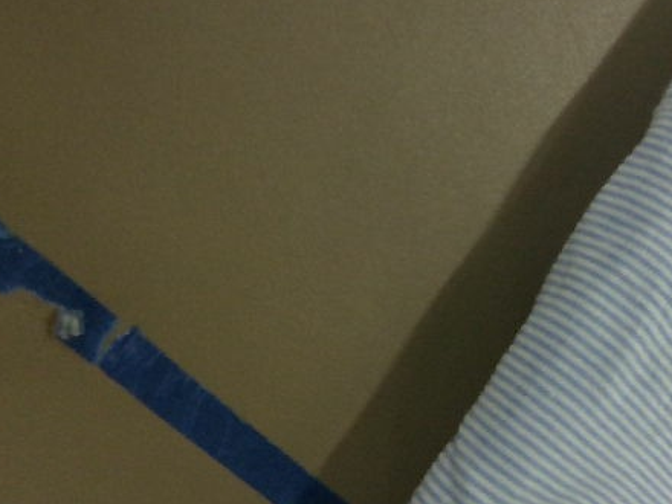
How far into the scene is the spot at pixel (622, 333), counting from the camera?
6.1 inches.
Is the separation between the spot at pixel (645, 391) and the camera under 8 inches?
Yes.
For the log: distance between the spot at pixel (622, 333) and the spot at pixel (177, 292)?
3.8 inches.
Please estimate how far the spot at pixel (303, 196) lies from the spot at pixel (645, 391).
3.5 inches.
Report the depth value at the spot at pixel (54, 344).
5.4 inches.
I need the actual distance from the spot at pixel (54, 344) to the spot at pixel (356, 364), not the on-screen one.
2.5 inches.
